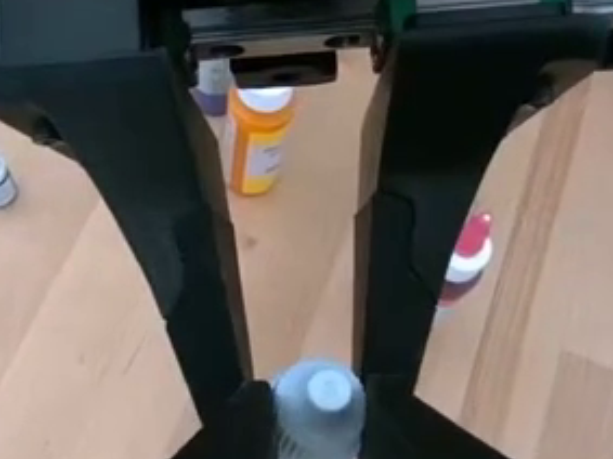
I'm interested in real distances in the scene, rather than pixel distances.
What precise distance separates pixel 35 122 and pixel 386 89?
0.176 ft

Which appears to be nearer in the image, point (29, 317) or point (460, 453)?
point (460, 453)

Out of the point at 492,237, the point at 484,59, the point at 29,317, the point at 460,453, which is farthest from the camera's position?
the point at 492,237

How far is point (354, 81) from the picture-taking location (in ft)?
1.542

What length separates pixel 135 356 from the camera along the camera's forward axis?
36.7cm

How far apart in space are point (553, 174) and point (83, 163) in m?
0.407

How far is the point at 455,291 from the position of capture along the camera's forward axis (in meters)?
0.332

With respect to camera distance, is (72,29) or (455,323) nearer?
(72,29)

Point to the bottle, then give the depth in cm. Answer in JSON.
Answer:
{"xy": [315, 425], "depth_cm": 10.2}

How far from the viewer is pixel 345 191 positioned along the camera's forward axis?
17.06 inches

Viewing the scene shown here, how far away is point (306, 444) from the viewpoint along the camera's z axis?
0.338 ft

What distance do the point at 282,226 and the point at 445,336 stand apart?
113mm

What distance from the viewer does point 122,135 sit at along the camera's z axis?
105mm

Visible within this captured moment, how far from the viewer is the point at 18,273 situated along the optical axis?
0.375 meters

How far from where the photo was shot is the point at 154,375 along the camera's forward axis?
0.364 meters

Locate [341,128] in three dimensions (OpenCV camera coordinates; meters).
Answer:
(0.021, -0.062, 0.452)

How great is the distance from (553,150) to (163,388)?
0.293 m

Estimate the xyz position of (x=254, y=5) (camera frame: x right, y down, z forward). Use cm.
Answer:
(-0.9, -3.7, 12.0)
